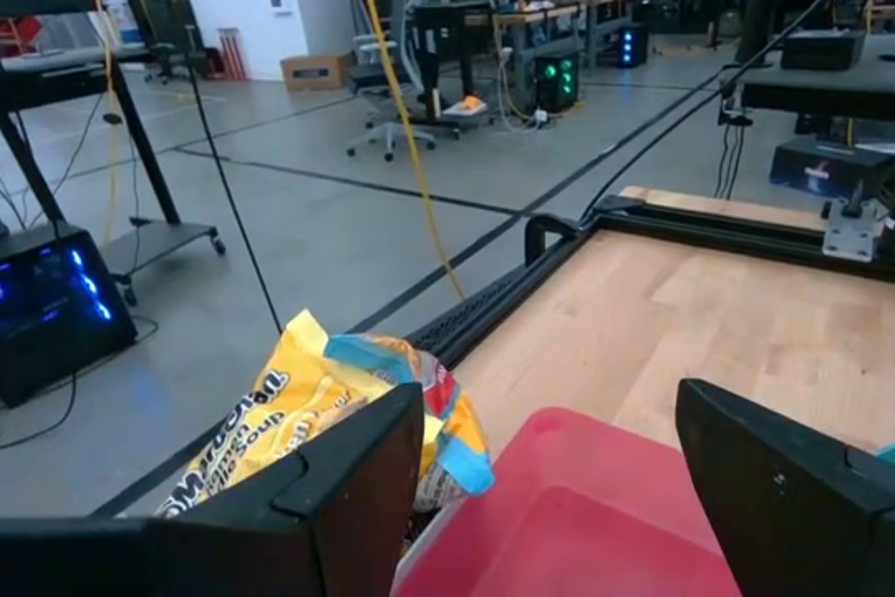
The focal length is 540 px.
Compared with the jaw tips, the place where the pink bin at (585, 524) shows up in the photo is lower.
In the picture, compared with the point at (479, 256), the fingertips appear lower.
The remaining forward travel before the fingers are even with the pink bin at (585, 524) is 0.194 meters.
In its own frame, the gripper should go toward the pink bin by 0.050 meters right and 0.209 meters down.
